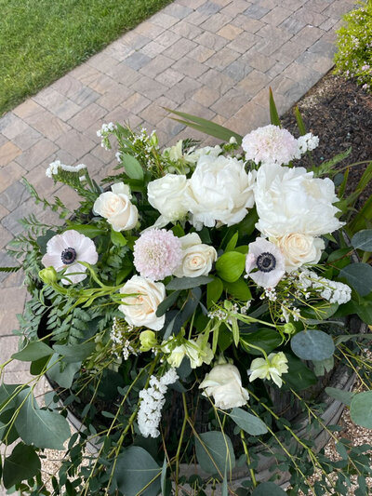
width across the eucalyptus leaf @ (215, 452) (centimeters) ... 4.8
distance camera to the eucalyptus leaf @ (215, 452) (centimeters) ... 89.4
